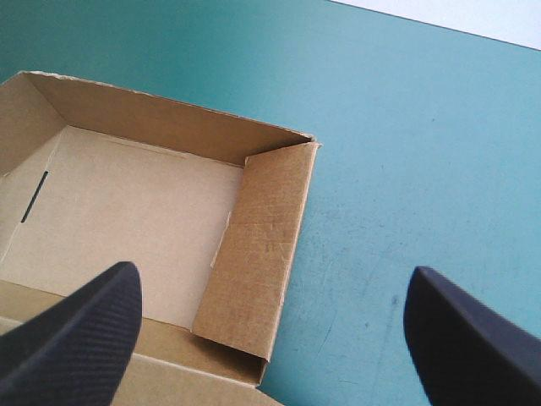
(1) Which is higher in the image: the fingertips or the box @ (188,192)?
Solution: The box @ (188,192)
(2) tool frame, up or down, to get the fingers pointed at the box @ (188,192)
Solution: Down
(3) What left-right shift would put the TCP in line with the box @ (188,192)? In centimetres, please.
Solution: Left: 9 centimetres
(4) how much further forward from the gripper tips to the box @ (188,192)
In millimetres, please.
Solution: Approximately 305 millimetres
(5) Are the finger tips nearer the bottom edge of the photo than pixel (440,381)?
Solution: No
